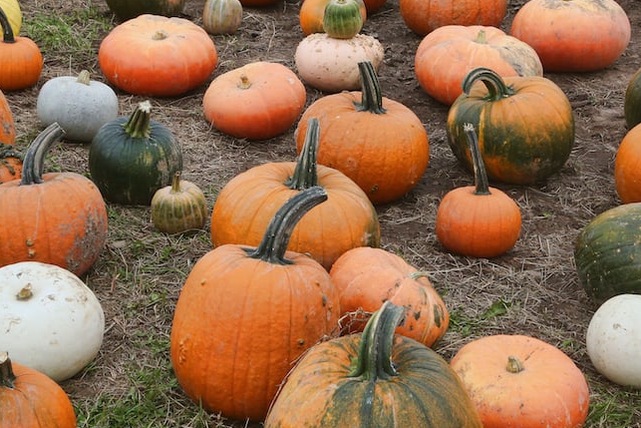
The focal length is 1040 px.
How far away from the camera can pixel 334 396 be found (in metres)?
3.33

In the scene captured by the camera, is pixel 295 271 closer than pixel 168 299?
Yes

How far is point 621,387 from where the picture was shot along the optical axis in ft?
14.5

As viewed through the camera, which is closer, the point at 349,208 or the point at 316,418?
the point at 316,418

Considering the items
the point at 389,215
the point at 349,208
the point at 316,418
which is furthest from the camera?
the point at 389,215

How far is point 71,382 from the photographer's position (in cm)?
428

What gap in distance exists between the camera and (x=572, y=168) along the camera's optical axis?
19.9ft

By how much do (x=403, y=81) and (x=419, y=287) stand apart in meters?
2.87

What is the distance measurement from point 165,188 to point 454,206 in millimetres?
1446

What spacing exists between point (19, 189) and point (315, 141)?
4.62ft

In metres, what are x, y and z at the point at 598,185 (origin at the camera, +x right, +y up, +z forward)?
(1.56, 0.17, 5.91)

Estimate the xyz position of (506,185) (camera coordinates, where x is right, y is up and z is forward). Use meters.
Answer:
(1.04, 0.16, 5.86)

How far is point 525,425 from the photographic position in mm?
3920

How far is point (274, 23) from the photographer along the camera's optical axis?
25.2ft

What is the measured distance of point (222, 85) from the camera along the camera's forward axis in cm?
614

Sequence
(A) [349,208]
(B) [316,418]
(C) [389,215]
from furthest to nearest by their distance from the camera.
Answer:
1. (C) [389,215]
2. (A) [349,208]
3. (B) [316,418]

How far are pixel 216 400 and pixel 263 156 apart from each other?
224 cm

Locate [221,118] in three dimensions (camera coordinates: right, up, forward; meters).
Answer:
(-0.58, 0.56, 6.11)

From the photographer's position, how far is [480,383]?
4.03 metres

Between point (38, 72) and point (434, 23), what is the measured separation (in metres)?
2.73

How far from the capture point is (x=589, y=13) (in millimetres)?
6949

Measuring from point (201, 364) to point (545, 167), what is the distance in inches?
102
